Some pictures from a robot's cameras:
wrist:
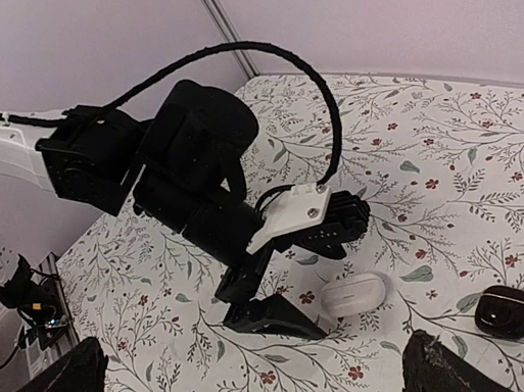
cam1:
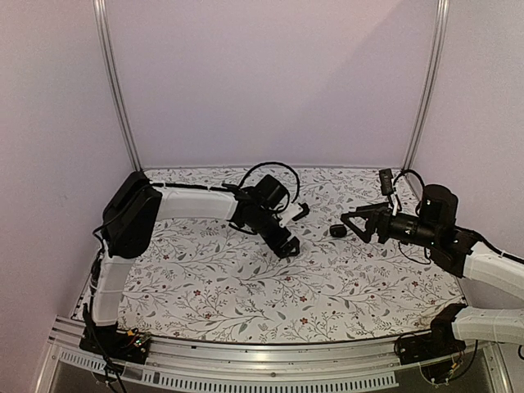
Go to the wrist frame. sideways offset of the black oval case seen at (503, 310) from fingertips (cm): right 20.9
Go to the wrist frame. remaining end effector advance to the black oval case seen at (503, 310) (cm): 9.1
